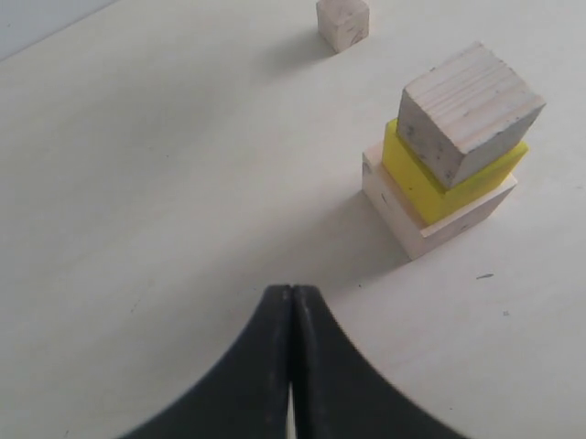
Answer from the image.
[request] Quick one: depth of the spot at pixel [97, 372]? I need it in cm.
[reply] ~39.8 cm.
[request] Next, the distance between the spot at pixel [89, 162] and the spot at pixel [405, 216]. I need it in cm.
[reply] ~33.5 cm.
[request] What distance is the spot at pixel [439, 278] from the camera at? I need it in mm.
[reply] ~385 mm.
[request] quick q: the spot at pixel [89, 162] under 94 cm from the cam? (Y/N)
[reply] Y.
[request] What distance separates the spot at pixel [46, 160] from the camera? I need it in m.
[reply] ~0.488 m.
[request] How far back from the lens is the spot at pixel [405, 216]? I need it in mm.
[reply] ~335 mm.
